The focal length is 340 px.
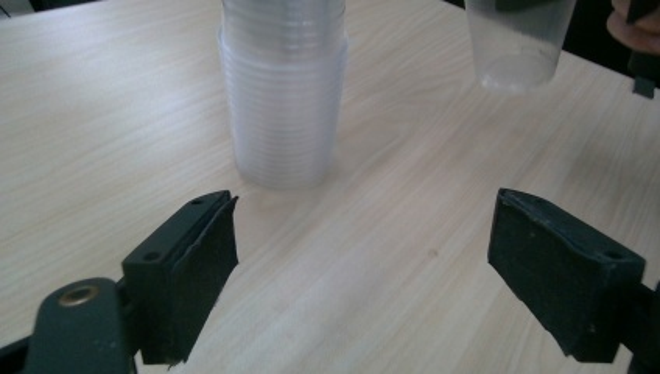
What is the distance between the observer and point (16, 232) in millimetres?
190

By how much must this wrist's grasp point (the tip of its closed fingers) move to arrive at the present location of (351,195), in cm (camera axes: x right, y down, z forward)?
(0.5, -0.2, 12.2)

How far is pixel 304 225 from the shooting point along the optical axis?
0.215 metres

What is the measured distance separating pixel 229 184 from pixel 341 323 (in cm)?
11.7

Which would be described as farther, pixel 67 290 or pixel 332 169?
pixel 332 169

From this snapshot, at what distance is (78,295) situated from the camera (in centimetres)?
6.3

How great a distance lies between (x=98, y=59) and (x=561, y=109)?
17.76 inches

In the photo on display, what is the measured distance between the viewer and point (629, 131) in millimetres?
330

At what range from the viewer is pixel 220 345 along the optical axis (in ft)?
0.539

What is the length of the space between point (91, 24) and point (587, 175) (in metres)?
0.497

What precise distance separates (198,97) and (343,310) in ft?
0.706

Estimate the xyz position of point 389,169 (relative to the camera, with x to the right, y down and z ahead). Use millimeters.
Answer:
(45, -14, 257)

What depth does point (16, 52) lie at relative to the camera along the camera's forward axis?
30.2 cm

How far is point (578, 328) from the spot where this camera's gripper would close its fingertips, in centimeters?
6.5

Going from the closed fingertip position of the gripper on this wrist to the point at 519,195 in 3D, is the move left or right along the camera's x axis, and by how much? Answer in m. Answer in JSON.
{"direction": "right", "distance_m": 0.041}

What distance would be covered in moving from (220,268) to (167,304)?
0.022 metres

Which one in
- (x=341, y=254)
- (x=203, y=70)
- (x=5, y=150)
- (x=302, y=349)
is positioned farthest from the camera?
(x=203, y=70)

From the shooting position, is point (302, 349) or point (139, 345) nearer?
point (139, 345)

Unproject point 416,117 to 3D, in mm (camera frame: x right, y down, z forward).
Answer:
(77, -63, 303)

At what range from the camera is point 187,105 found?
280mm

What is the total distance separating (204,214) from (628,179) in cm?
34.4

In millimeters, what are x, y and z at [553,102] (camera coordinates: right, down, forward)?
(233, -89, 350)

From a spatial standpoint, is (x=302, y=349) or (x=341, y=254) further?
(x=341, y=254)

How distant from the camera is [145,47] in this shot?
0.330 meters

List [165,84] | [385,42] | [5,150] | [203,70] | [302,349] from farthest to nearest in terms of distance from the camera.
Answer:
[385,42] → [203,70] → [165,84] → [5,150] → [302,349]

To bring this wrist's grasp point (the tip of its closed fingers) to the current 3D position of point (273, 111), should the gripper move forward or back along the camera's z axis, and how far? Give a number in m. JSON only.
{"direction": "forward", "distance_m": 0.067}

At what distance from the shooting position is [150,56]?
0.320 meters
